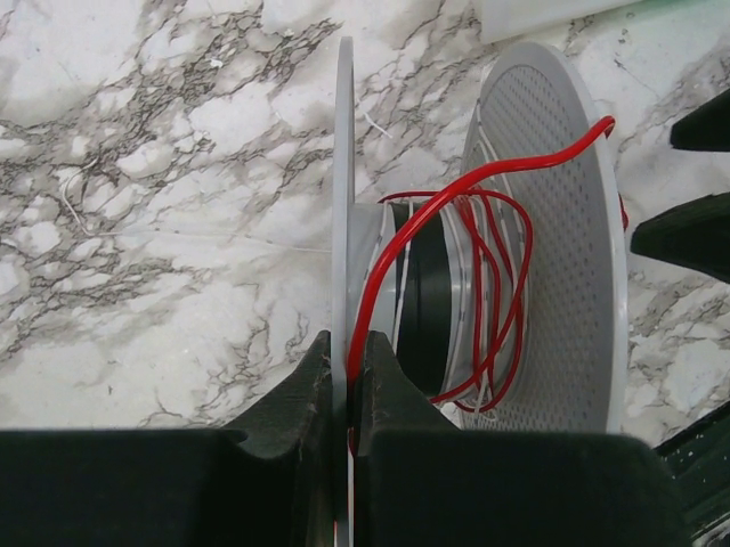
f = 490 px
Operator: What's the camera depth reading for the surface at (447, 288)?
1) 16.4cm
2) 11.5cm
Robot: 1
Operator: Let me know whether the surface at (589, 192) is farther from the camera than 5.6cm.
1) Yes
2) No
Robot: 1
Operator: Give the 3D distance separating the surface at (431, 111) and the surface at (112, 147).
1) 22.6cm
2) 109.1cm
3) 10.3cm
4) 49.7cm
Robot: 1
